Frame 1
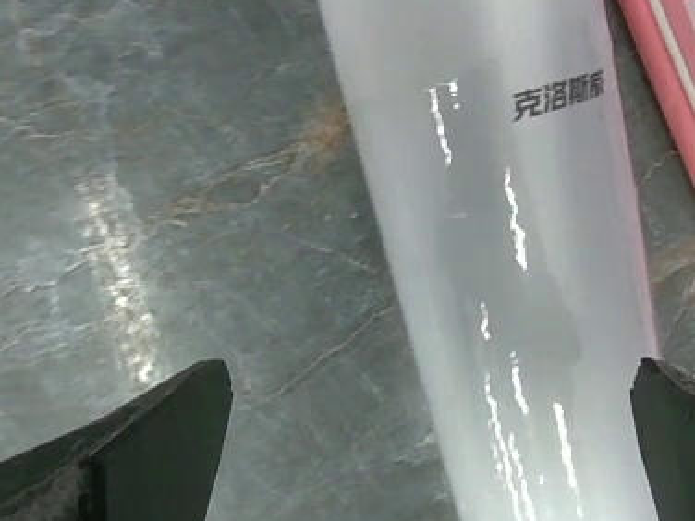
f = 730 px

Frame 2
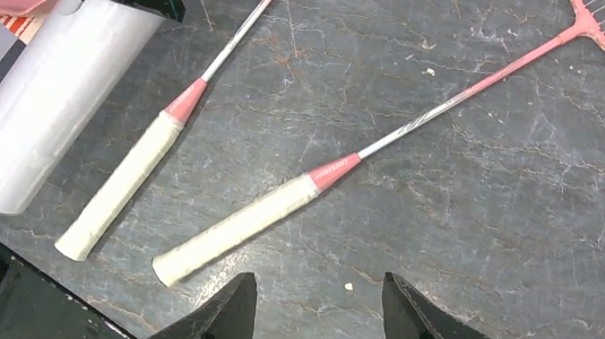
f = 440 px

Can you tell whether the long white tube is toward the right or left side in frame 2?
left

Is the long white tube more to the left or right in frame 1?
right

